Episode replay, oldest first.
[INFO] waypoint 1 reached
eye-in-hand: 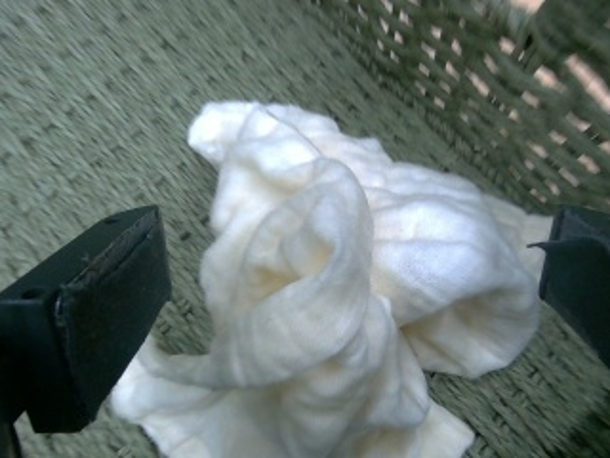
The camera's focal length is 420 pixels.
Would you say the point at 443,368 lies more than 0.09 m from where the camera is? Yes.
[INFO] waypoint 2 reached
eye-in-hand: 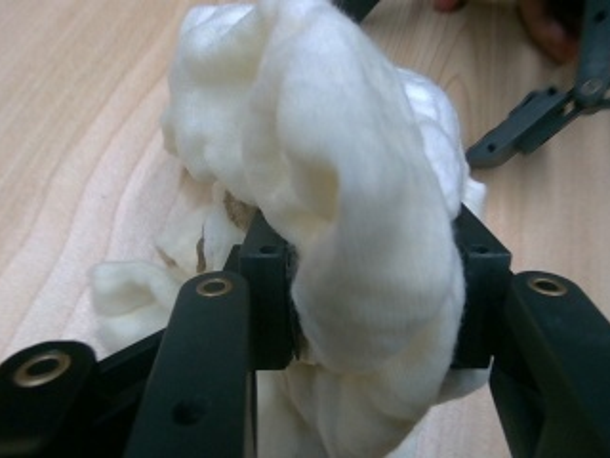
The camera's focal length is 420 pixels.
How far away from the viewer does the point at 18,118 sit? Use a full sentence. The z-distance from the camera to the point at 18,118 is 0.166 m.
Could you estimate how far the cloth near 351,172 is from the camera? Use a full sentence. The range from the camera to the cloth near 351,172 is 0.065 m.
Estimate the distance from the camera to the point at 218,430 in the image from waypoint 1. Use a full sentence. The distance between the lens and the point at 218,430 in the image from waypoint 1 is 0.122 m.
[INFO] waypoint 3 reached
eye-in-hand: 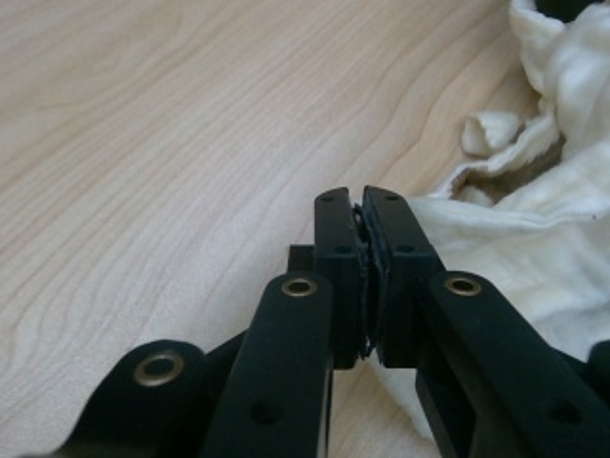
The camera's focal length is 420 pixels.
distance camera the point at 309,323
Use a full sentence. The estimated depth of the point at 309,323 from the camera is 0.067 m.
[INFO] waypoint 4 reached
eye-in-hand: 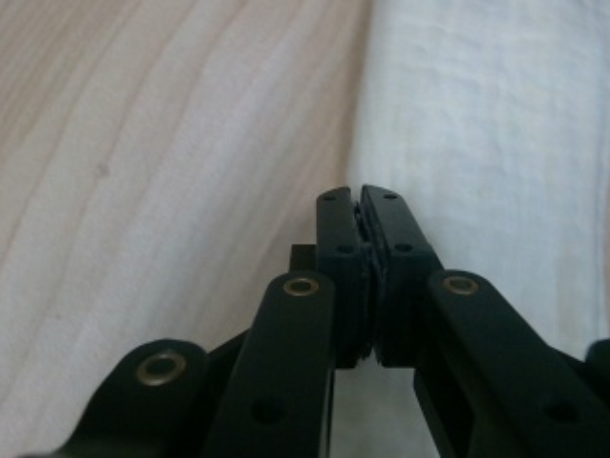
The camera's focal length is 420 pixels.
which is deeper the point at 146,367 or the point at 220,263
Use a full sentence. Depth comparison of the point at 146,367 and the point at 220,263: the farther is the point at 220,263.
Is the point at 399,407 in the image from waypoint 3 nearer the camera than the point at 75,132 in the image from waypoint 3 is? Yes.
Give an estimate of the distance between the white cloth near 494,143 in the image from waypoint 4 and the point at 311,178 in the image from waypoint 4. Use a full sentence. The segment joining the white cloth near 494,143 in the image from waypoint 4 and the point at 311,178 in the image from waypoint 4 has a length of 0.049 m.
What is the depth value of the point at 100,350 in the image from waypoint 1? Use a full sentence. The range from the camera to the point at 100,350 in the image from waypoint 1 is 0.069 m.
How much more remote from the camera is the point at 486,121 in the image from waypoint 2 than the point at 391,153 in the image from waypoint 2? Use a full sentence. How much farther the point at 486,121 in the image from waypoint 2 is than the point at 391,153 in the image from waypoint 2 from the camera: 0.118 m.
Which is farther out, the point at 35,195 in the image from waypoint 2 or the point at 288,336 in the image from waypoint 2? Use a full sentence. Looking at the point at 35,195 in the image from waypoint 2 and the point at 288,336 in the image from waypoint 2, the one further back is the point at 35,195 in the image from waypoint 2.
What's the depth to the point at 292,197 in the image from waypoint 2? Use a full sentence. Looking through the camera, the point at 292,197 in the image from waypoint 2 is about 0.084 m away.
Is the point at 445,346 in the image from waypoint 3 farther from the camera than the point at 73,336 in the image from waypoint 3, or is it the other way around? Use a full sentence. Of the two, the point at 445,346 in the image from waypoint 3 and the point at 73,336 in the image from waypoint 3, the farther is the point at 73,336 in the image from waypoint 3.
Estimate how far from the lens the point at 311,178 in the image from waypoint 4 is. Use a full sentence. The point at 311,178 in the image from waypoint 4 has a depth from the camera of 0.118 m.
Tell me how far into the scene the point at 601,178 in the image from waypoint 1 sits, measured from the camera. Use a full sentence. As far as I can tell, the point at 601,178 in the image from waypoint 1 is 0.115 m from the camera.
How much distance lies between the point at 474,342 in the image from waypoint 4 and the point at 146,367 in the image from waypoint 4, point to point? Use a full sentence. The real-world distance between the point at 474,342 in the image from waypoint 4 and the point at 146,367 in the image from waypoint 4 is approximately 0.049 m.
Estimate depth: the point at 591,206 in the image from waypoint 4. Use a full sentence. The point at 591,206 in the image from waypoint 4 appears at a camera distance of 0.113 m.
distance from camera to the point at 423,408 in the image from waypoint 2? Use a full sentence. In camera coordinates, the point at 423,408 in the image from waypoint 2 has a depth of 0.074 m.
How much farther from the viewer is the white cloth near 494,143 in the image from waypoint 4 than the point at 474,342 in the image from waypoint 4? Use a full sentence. The depth offset of the white cloth near 494,143 in the image from waypoint 4 relative to the point at 474,342 in the image from waypoint 4 is 0.039 m.
